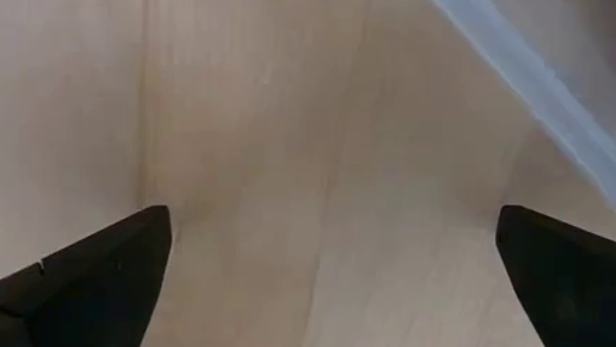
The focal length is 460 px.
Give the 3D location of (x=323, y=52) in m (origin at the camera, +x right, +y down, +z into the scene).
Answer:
(0.003, -0.027, 0.099)

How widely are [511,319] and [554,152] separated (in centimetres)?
4.8

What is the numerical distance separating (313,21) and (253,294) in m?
0.072

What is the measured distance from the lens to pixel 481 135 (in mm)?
107

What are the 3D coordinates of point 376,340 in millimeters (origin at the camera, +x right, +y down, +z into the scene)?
(19, 46, 128)

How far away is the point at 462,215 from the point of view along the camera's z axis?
0.115 meters

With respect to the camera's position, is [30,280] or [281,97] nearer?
[30,280]

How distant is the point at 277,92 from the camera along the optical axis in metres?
0.102

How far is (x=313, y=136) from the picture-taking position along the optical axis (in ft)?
0.350

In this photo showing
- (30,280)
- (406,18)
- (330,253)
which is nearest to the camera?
(30,280)

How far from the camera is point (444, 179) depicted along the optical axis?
0.111m

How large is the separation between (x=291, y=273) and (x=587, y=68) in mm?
85

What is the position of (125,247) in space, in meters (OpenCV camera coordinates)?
(-0.034, 0.014, 0.082)

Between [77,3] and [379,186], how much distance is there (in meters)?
0.080

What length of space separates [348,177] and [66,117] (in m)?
0.068

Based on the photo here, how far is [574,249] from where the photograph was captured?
8.3cm

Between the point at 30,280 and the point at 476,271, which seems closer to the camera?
the point at 30,280

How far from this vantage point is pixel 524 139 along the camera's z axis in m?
0.108

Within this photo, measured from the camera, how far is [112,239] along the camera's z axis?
3.29 inches

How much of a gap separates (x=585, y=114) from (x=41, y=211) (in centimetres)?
13.4

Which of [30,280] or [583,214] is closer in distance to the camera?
[30,280]

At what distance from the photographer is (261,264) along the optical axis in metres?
0.119

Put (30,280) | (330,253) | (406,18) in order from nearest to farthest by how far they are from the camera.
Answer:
1. (30,280)
2. (406,18)
3. (330,253)
